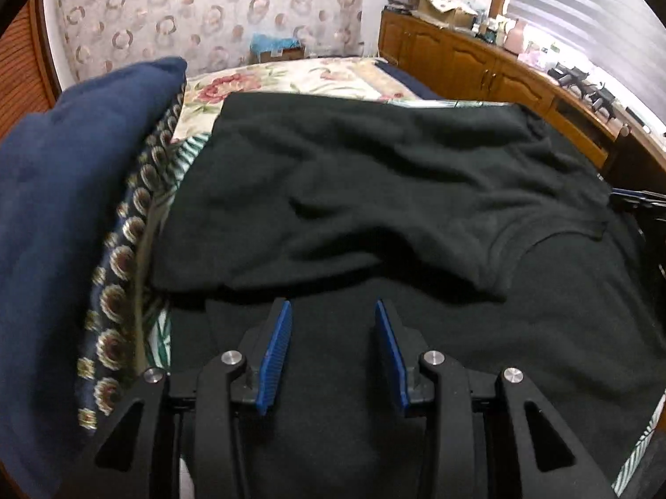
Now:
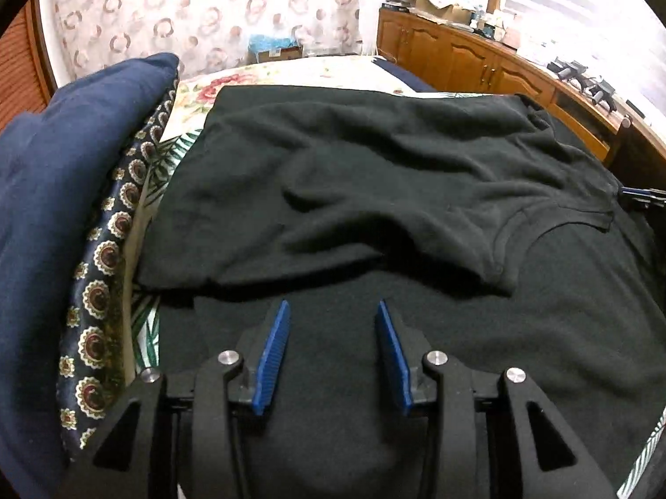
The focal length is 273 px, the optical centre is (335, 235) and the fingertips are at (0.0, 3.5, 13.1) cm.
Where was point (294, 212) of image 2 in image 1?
[300, 221]
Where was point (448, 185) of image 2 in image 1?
[447, 195]
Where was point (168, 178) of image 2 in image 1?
[176, 182]
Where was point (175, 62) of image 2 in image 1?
[183, 67]
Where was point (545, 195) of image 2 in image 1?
[540, 206]
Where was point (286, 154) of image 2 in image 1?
[292, 163]
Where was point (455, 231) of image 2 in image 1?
[453, 240]
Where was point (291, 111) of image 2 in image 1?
[297, 119]
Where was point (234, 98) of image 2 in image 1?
[241, 105]
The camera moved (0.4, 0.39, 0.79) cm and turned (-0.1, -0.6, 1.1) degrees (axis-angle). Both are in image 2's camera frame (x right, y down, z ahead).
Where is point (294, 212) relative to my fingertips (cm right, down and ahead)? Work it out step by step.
In image 1: (300, 221)
Lens distortion: small
Without the rotation = (300, 221) rotated by (0.1, 0.6, -1.1) degrees = (303, 221)
Shift in x = 303 − 294 = 9 px, too small to triangulate
Depth by eye ≈ 14.2 cm
Right of the camera = (x − centre x) × depth ÷ focal length = (294 − 335) × 14.2 ÷ 273 = -2.1 cm
Down from the camera = (y − centre y) × depth ÷ focal length = (212 − 235) × 14.2 ÷ 273 = -1.2 cm
From the fingertips = (right, down, depth) − fingertips = (-2.1, -1.2, 14.2) − (0.0, 3.5, 13.1) = (-2.1, -4.7, 1.1) cm
Between the fingers? no
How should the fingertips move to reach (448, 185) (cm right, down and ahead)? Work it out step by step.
In image 1: (447, 195)
Lens distortion: small
Without the rotation = (447, 195) rotated by (0.1, 0.6, -1.1) degrees = (450, 192)
Shift in y = 192 − 185 = 7 px, too small to triangulate
Depth by eye ≈ 17.9 cm
Right of the camera ≈ 8.0 cm
Down from the camera ≈ -3.6 cm
From the fingertips = (right, down, depth) − fingertips = (8.0, -3.6, 17.9) − (0.0, 3.5, 13.1) = (8.0, -7.1, 4.8) cm
Between the fingers? no
